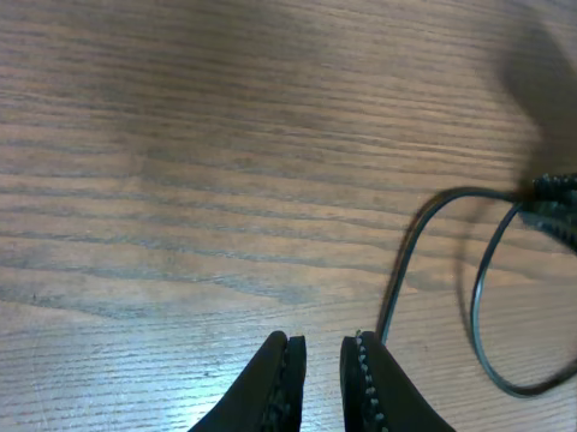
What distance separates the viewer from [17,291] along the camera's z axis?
0.621 ft

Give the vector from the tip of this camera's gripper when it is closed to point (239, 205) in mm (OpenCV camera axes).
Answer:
(-33, -39, 118)

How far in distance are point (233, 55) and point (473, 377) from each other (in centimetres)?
24.8

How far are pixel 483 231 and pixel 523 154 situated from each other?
0.063 meters

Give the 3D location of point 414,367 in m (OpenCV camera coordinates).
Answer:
(0.079, 0.095, 0.237)

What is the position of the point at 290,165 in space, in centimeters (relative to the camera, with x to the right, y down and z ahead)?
(0.2, -2.8, 21.9)

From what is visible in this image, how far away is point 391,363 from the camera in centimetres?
7.5

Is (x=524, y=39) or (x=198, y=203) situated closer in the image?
(x=198, y=203)

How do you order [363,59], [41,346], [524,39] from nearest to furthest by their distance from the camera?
1. [41,346]
2. [363,59]
3. [524,39]

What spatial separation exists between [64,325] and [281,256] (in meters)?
0.109

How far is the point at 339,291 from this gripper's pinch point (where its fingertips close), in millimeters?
133

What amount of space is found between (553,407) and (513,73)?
241mm

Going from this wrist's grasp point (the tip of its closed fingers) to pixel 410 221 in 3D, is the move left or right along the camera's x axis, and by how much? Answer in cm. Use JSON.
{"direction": "right", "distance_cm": 6.8}

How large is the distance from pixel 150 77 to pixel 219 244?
91mm

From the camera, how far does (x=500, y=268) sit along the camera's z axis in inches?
9.95

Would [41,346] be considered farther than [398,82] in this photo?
No

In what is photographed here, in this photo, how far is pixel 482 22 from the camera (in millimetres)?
250

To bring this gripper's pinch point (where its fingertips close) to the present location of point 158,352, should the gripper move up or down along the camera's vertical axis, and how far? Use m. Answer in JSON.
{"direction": "down", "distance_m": 0.035}

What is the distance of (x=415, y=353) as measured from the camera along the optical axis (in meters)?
0.237

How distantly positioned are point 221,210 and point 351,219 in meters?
0.074

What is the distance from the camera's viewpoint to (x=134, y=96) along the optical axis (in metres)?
0.201

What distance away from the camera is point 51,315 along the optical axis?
0.632ft

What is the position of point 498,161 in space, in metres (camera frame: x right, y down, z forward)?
(0.142, -0.037, 0.252)

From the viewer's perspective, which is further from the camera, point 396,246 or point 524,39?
point 524,39

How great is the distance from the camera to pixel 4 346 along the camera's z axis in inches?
7.41

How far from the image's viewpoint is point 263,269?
8.49 inches

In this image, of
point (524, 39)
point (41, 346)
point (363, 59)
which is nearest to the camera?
point (41, 346)
